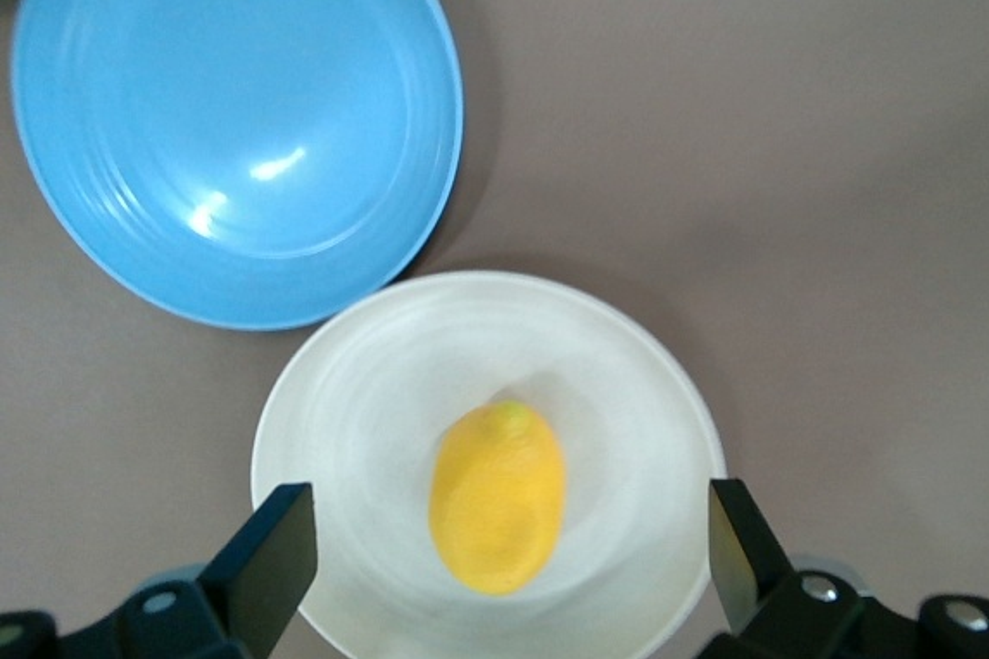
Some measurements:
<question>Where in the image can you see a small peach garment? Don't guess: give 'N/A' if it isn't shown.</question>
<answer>N/A</answer>
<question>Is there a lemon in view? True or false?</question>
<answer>true</answer>
